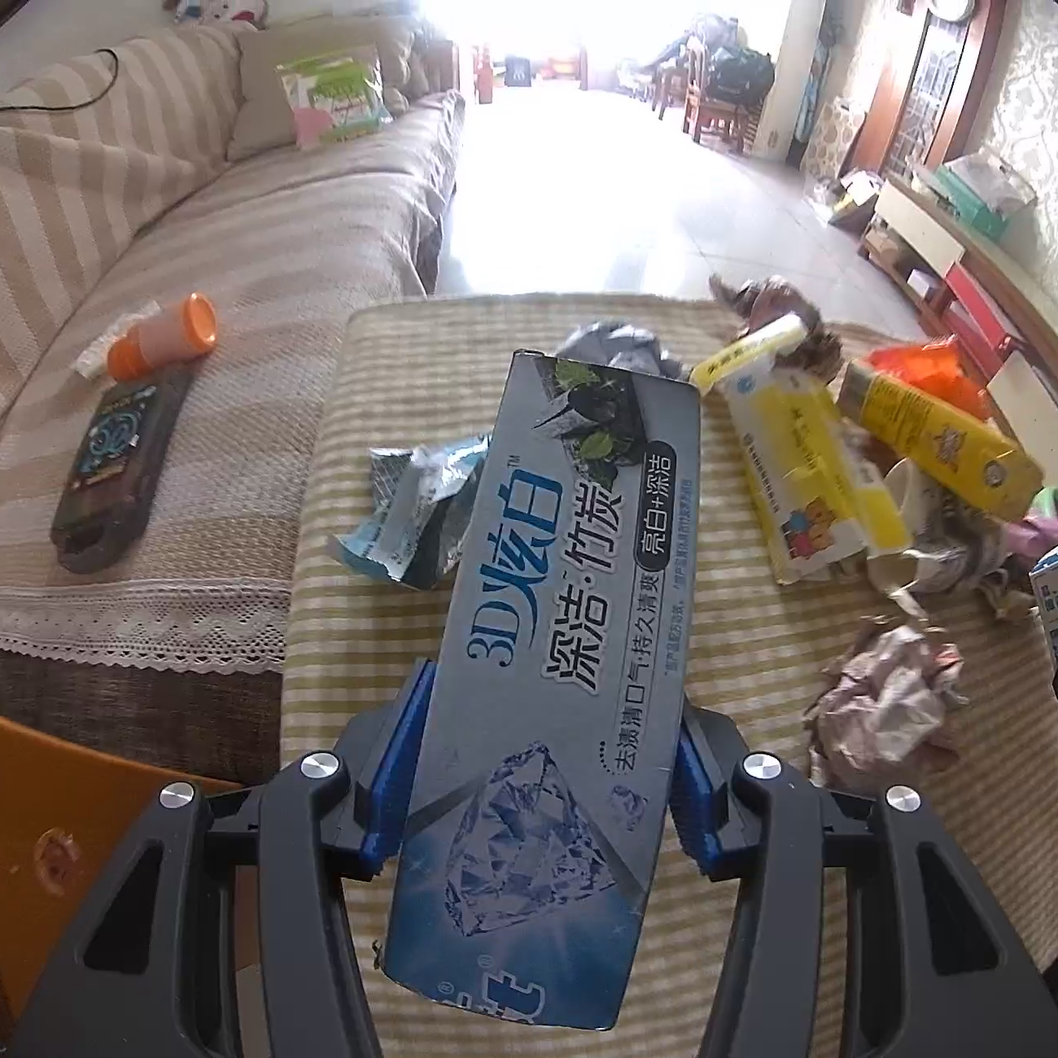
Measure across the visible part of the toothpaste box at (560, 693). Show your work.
True size ~ 4.6 cm
Opposite edges: (437, 669), (680, 717)
Apparent size = sqrt((680 - 437)**2 + (717 - 669)**2) = 248 px
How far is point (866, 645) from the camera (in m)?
0.157
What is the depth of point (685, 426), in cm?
11.1
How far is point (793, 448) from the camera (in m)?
0.219
